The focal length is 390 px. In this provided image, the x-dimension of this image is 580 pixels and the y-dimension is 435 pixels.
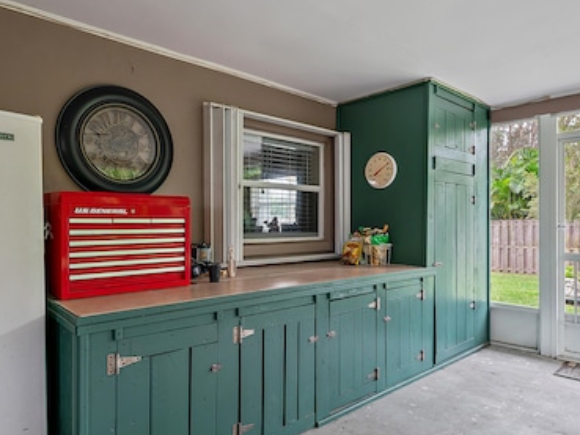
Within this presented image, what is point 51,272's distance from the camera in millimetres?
2020

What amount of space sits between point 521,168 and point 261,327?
12.3 feet

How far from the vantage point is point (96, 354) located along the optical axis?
1.71m

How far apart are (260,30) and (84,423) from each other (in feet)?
7.78

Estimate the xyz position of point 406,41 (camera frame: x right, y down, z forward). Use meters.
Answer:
(0.82, -1.25, 2.69)

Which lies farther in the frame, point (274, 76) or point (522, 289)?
point (522, 289)

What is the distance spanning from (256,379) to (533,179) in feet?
12.0

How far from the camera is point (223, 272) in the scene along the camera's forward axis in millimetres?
2850

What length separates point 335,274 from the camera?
3.05m

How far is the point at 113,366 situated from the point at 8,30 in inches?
77.1

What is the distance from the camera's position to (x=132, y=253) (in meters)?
2.17

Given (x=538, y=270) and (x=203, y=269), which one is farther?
(x=538, y=270)

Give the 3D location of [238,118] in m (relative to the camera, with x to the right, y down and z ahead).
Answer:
(-0.42, -0.80, 3.07)

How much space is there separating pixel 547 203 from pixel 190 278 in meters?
3.62

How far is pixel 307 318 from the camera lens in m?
2.58

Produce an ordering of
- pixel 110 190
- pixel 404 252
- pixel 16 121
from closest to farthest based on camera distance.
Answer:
1. pixel 16 121
2. pixel 110 190
3. pixel 404 252

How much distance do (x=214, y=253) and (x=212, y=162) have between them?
0.71 meters

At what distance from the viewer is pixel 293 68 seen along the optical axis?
10.4ft

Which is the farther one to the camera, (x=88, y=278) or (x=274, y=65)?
(x=274, y=65)

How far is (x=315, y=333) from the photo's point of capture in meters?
2.63

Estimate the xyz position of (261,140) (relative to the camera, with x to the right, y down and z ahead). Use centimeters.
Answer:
(-26, -71, 347)

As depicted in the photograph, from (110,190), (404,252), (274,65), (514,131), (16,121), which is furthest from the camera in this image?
(514,131)

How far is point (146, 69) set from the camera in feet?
8.84
